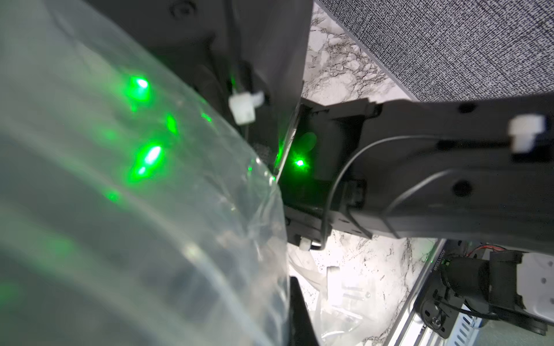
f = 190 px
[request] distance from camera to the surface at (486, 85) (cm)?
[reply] 39.2cm
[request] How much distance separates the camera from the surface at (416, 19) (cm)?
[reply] 39.9cm
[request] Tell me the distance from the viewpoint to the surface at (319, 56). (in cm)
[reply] 40.6cm
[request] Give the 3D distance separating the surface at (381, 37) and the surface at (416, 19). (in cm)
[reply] 7.8cm
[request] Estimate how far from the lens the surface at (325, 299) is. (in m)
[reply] 0.309m
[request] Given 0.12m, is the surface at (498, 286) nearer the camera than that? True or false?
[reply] false
